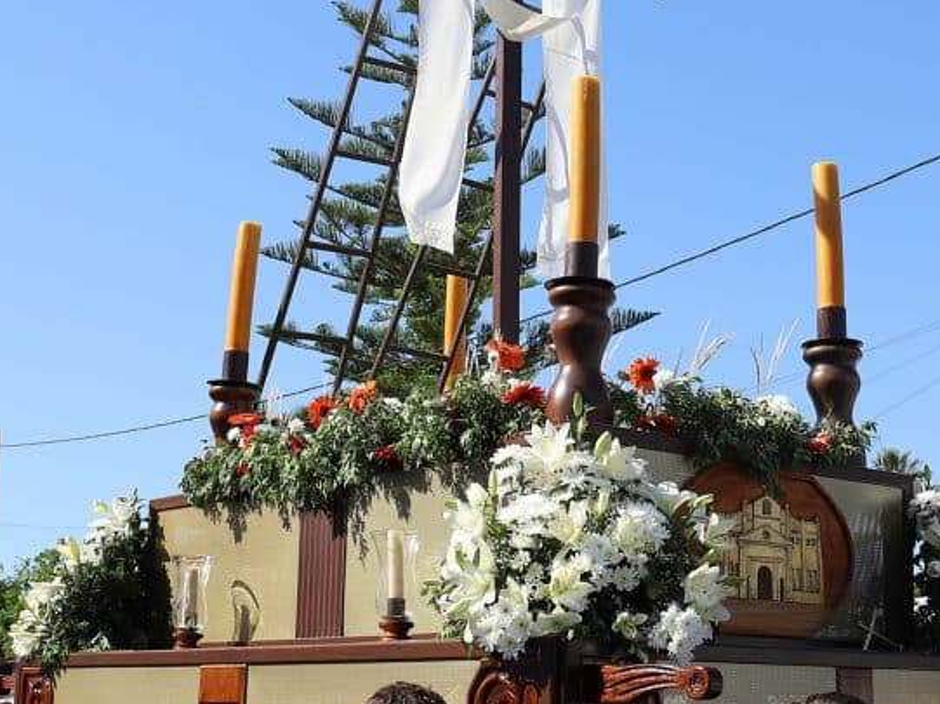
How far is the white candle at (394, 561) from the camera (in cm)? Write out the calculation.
Endpoints: (395, 529), (395, 600)
True size ≈ 22.4 cm
Size in the image = 600 − 529 = 71 px
Focal length ≈ 1580 px
Depth = focal length × true size / size in the image = 1580 × 22.4 / 71 = 498.5 cm
